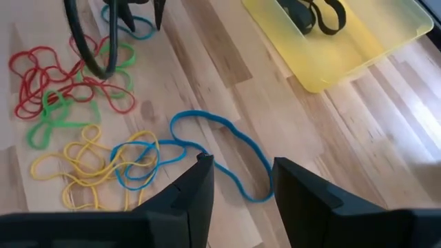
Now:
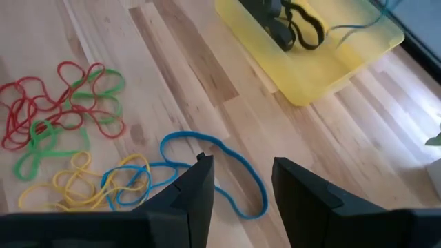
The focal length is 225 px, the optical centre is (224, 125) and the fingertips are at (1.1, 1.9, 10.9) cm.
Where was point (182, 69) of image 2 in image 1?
[196, 48]
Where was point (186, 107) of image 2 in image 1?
[198, 87]
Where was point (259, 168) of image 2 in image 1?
[268, 153]
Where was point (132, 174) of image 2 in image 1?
[141, 150]
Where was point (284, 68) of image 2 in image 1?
[301, 53]
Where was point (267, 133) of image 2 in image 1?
[278, 118]
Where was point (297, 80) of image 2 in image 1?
[314, 65]
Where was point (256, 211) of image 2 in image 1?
[262, 194]
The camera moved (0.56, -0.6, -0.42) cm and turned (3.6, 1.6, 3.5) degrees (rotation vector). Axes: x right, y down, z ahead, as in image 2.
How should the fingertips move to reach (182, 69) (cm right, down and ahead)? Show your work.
Match in image 1: (196, 48)
Lens distortion: small
Without the rotation = (196, 48) rotated by (-3.6, -1.6, -3.5) degrees = (186, 65)
Shift in x = 186 − 182 = 4 px, too small to triangulate
Depth by eye ≈ 33.6 cm
Right of the camera = (x − centre x) × depth ÷ focal length = (182 − 224) × 33.6 ÷ 225 = -6.3 cm
Down from the camera = (y − centre y) × depth ÷ focal length = (69 − 125) × 33.6 ÷ 225 = -8.4 cm
Offset = (right, down, depth) − fingertips = (-6.3, -8.4, 33.6) − (1.1, 1.9, 10.9) = (-7.4, -10.3, 22.7) cm
Between the fingers? no
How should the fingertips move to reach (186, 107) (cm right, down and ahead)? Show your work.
Match in image 1: (198, 87)
Lens distortion: small
Without the rotation = (198, 87) rotated by (-3.6, -1.6, -3.5) degrees = (190, 103)
Shift in x = 190 − 186 = 4 px, too small to triangulate
Depth by eye ≈ 31.2 cm
Right of the camera ≈ -5.4 cm
Down from the camera ≈ -2.4 cm
Offset = (right, down, depth) − fingertips = (-5.4, -2.4, 31.2) − (1.1, 1.9, 10.9) = (-6.5, -4.3, 20.3) cm
Between the fingers? no
